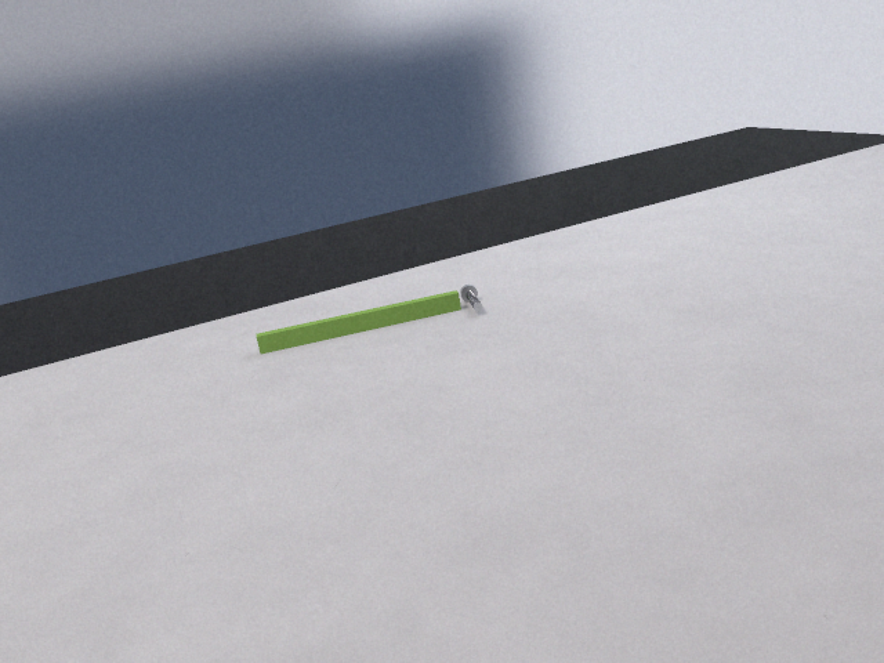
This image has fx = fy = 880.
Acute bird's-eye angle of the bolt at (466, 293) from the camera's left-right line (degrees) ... 81
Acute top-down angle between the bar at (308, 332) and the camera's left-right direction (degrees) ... 14
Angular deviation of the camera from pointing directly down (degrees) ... 71
